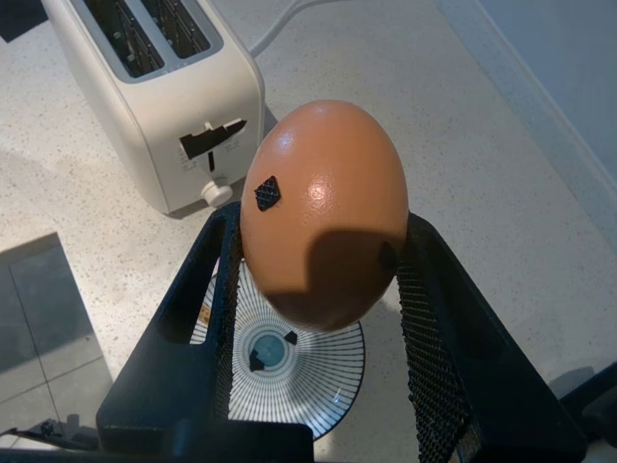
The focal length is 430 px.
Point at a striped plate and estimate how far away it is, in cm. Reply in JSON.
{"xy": [283, 383], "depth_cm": 42.0}
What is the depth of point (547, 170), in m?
0.54
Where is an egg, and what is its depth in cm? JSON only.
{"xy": [323, 167], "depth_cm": 9.4}
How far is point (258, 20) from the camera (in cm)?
57.2
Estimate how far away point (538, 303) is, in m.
0.48
